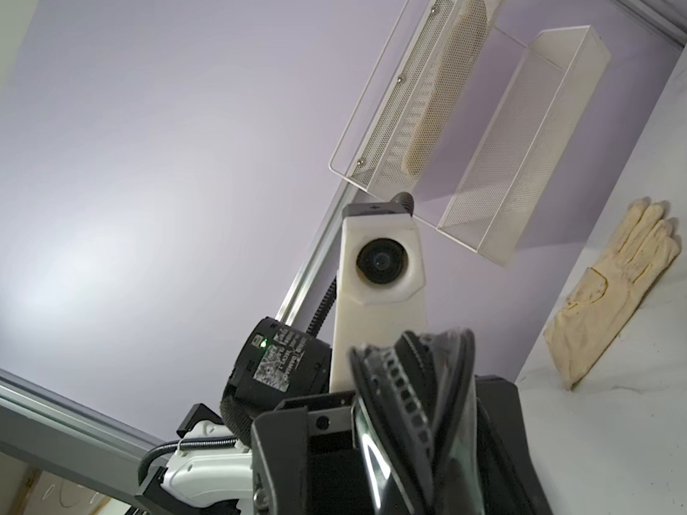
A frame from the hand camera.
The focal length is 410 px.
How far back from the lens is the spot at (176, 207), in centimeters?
73.8 centimeters
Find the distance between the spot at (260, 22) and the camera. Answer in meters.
0.683 meters
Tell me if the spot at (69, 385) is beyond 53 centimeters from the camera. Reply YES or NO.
YES
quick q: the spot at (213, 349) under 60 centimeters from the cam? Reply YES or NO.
NO
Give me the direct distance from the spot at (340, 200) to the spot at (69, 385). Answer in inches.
21.4 inches
